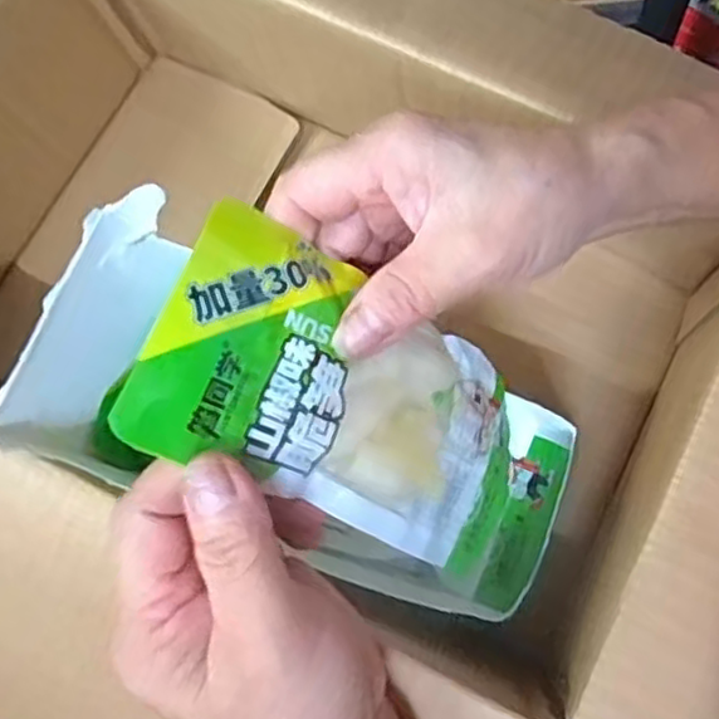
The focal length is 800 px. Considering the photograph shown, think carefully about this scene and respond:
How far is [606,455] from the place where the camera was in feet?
1.36

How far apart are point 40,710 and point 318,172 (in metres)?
0.24

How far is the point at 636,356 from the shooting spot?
0.42 meters

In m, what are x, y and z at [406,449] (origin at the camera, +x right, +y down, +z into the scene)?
(0.019, 0.031, 0.288)

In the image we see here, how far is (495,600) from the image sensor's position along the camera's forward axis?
15.19 inches

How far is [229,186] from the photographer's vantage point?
46.2 centimetres

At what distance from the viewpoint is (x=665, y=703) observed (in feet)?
0.93

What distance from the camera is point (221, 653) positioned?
23.3 cm

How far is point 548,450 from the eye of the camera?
396 mm

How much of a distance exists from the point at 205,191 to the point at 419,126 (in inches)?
9.33

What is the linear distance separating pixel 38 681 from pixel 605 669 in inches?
8.50

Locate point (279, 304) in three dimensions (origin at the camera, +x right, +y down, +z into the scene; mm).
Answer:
(-23, -19, 263)

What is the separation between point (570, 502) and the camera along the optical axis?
1.353 ft

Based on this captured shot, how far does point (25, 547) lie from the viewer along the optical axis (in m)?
0.34

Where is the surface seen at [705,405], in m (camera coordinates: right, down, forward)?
(0.138, 0.018, 0.299)

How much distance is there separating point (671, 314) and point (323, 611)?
269 millimetres
